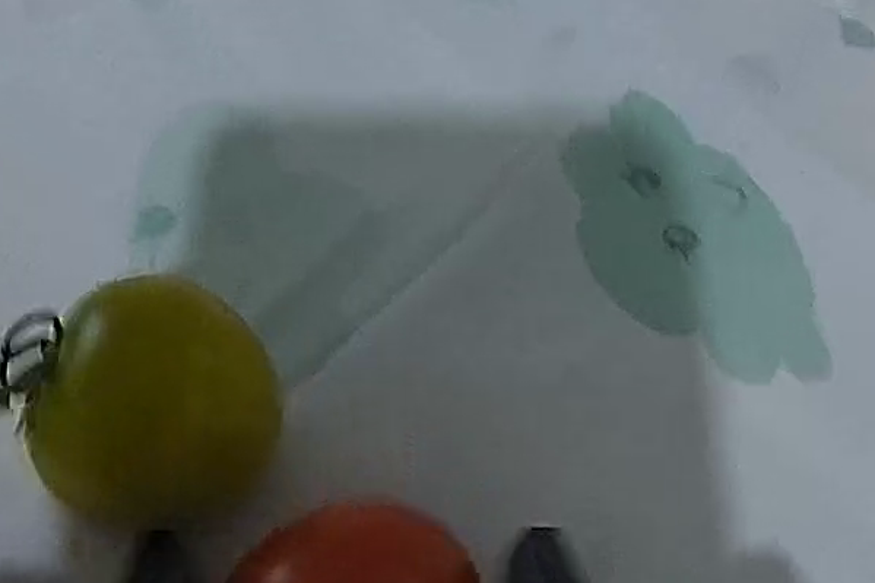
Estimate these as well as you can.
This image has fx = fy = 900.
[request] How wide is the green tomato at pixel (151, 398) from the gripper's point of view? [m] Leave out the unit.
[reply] 0.035
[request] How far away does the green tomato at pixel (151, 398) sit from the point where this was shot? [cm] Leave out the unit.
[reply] 11.3
